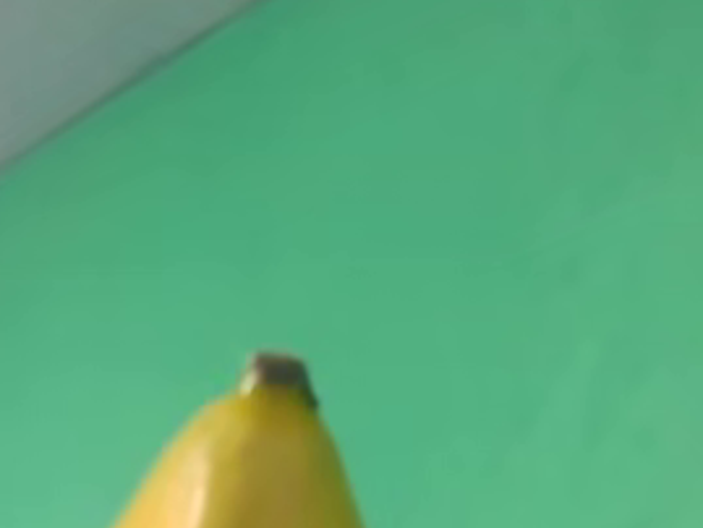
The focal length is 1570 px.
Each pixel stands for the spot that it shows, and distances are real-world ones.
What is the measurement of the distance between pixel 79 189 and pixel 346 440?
309 millimetres

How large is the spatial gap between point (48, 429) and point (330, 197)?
21.8 cm

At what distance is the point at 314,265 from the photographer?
0.633 metres

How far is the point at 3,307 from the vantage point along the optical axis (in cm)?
85.8

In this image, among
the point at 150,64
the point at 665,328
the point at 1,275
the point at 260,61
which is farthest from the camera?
the point at 1,275

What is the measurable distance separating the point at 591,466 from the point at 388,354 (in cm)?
11.4

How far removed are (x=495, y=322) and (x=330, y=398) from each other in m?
0.085

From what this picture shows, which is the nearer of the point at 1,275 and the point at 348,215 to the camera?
the point at 348,215

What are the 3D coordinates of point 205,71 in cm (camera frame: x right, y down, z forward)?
(-7.1, -9.3, 76.4)

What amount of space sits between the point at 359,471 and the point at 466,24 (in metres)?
0.174

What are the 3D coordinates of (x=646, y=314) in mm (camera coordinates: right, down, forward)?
(87, 15, 486)

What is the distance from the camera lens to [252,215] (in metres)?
0.684

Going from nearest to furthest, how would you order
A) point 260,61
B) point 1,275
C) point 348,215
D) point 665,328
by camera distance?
point 665,328, point 348,215, point 260,61, point 1,275

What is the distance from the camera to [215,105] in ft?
2.438

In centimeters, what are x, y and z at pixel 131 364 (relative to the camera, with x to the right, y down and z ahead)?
(-10.1, 4.7, 72.2)

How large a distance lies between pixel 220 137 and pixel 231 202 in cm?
4.2

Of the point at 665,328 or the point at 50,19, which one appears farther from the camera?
the point at 50,19

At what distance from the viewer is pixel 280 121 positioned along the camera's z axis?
0.690 m

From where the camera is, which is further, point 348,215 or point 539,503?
point 348,215

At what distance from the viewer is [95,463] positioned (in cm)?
71.7

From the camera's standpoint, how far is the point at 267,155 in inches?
27.12

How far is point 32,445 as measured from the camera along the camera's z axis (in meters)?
0.776

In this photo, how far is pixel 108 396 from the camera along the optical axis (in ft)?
2.396
